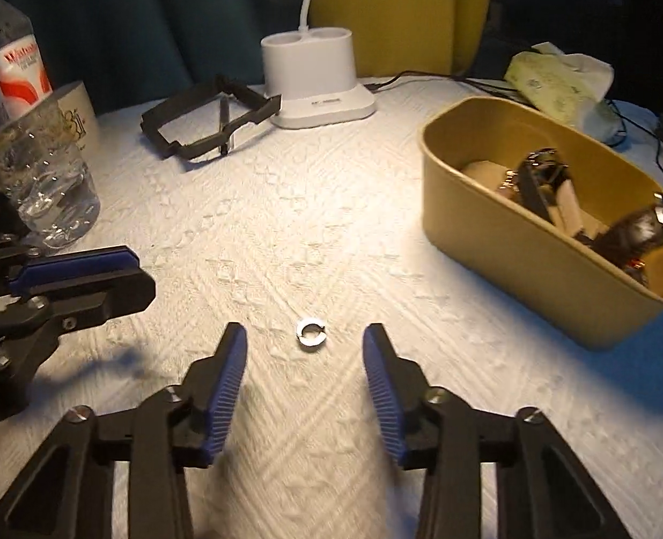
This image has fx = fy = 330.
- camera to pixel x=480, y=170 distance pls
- ~207mm
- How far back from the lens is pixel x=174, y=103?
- ~288mm
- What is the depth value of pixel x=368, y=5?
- ~269mm
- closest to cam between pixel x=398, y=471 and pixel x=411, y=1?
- pixel x=398, y=471
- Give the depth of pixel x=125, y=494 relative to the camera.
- ~95mm
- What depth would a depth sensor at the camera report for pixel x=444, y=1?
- ~255mm
